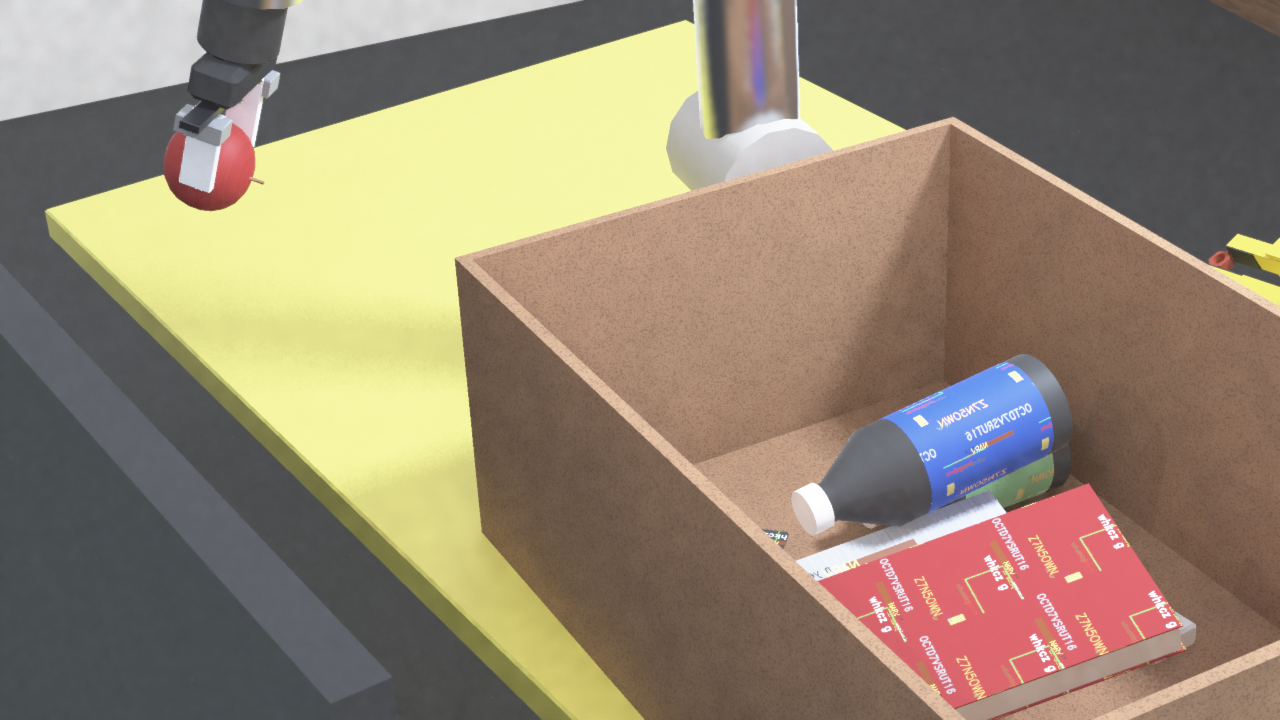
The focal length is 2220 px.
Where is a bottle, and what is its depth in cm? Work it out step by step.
Pixel: (941, 448)
Edge pixels: (797, 516), (1062, 390)
Span in the image = √((1062 - 797)² + (516 - 390)²) = 293 px
Real span ≈ 18.9 cm
Depth = focal length · real span / span in the image = 2220 · 18.9 / 293 = 143.2 cm
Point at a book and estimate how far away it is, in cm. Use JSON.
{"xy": [1016, 606], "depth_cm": 127.6}
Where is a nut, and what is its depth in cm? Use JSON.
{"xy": [1222, 260], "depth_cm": 164.4}
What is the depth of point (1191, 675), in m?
1.396
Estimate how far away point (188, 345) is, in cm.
182.9
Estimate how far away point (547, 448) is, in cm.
140.8
